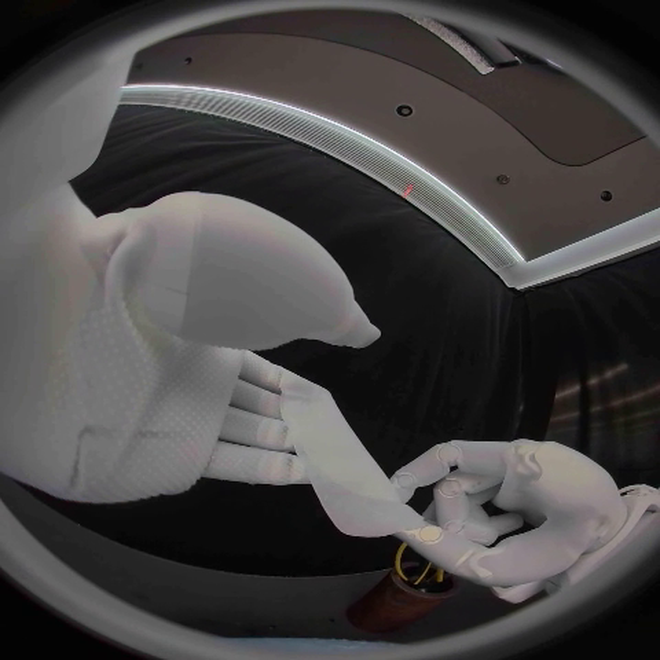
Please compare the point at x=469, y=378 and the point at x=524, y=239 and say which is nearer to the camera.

the point at x=469, y=378

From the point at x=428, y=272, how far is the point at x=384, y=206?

approximately 46.2 centimetres

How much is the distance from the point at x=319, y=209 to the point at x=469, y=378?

approximately 98.7 centimetres

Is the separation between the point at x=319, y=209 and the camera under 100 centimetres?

yes

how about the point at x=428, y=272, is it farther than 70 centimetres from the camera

yes

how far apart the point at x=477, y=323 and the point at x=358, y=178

approximately 108.3 centimetres

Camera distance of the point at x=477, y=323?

approximately 92.4 centimetres

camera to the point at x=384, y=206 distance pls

approximately 94.3 centimetres

